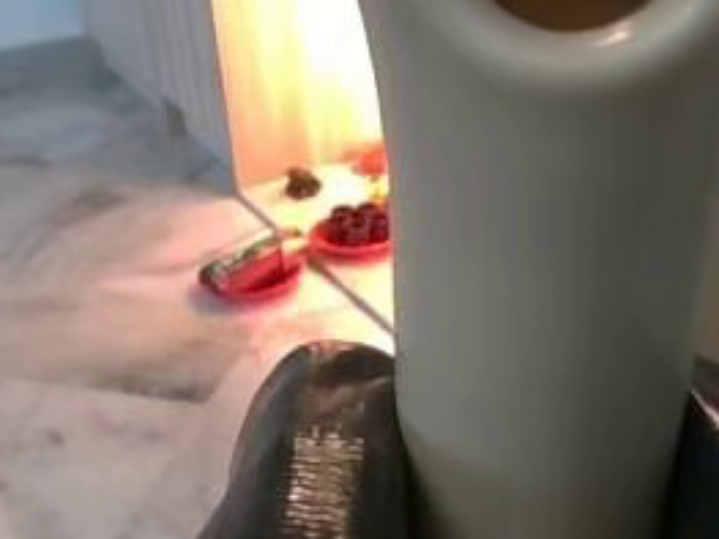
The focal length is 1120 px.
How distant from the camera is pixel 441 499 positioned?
0.078 m

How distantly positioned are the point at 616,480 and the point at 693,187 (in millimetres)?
22

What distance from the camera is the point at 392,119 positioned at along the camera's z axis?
68mm

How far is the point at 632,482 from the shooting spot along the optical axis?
7.5 centimetres

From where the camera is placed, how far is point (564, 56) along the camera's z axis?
0.060m

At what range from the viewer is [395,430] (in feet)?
0.253

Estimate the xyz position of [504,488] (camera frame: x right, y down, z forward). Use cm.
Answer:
(1.0, 1.5, 7.4)

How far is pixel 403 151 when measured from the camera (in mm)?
68

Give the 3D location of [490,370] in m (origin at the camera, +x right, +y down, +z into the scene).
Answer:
(0.008, 0.006, 0.070)

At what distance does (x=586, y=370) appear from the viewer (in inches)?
2.71

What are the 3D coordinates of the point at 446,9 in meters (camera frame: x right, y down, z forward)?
(0.005, -0.014, 0.062)

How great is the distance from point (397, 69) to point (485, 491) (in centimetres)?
2.9

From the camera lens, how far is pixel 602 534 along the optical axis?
7.7cm

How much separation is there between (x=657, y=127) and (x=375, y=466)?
0.027m

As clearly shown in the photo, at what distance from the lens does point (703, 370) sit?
8.2 centimetres
